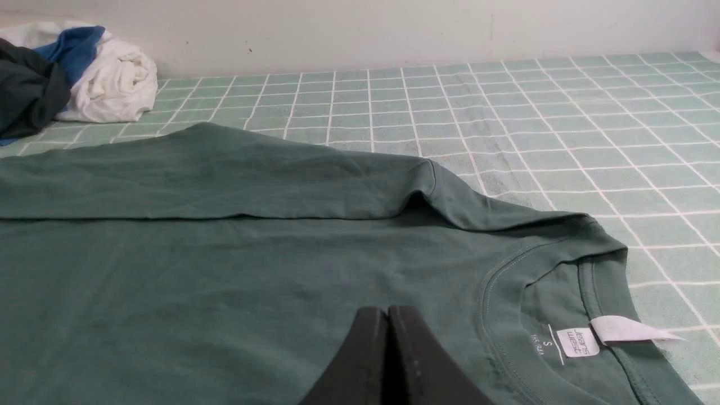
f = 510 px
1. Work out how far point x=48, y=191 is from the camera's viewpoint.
48.5 centimeters.
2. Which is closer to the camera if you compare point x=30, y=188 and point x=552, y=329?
Point x=552, y=329.
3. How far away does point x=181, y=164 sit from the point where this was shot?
50.6 centimeters.
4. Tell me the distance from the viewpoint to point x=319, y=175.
47.2 centimeters.
